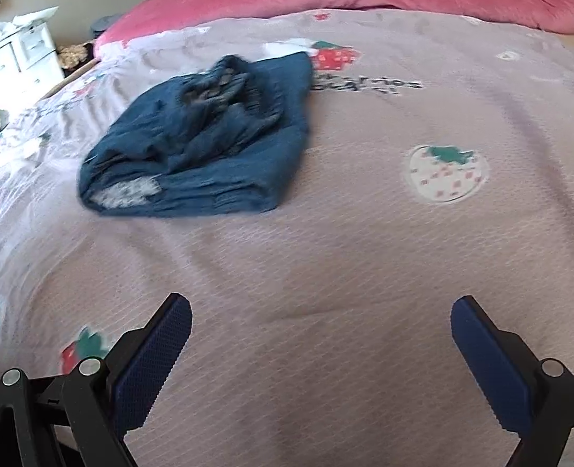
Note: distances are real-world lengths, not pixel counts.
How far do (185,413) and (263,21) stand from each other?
702mm

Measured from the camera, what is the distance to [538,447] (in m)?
0.04

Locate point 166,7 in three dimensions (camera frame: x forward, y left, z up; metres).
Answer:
(0.747, 0.385, 0.659)

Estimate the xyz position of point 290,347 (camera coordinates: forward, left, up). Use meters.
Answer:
(0.143, -0.001, -0.052)

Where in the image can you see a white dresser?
(19, 56)

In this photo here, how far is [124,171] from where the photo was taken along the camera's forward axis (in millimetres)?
224

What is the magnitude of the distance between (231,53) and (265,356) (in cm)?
49.7

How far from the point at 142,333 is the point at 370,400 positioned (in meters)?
0.09

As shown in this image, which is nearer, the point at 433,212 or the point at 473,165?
the point at 433,212

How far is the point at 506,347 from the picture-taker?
69 mm

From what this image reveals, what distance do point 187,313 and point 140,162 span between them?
0.15 metres

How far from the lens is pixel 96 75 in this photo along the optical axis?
0.66 meters

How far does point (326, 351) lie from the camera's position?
0.14m

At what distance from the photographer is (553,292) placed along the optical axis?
119mm

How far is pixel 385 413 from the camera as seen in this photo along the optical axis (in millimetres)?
115

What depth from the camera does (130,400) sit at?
0.07 meters

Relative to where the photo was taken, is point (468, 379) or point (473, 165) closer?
point (468, 379)

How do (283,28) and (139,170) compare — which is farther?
(283,28)
